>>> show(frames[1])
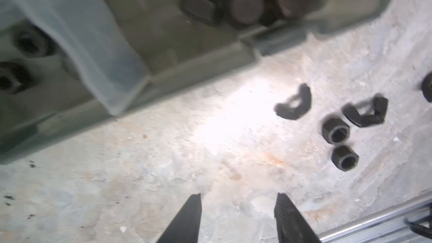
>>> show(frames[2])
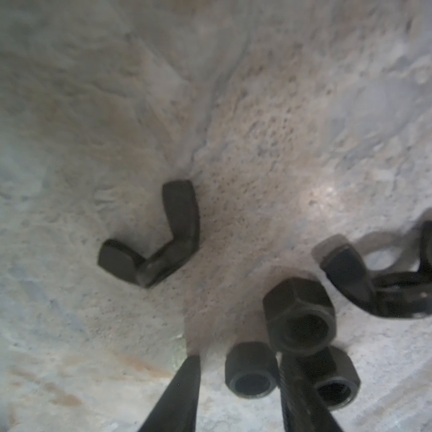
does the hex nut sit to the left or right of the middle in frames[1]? right
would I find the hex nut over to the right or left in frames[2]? right
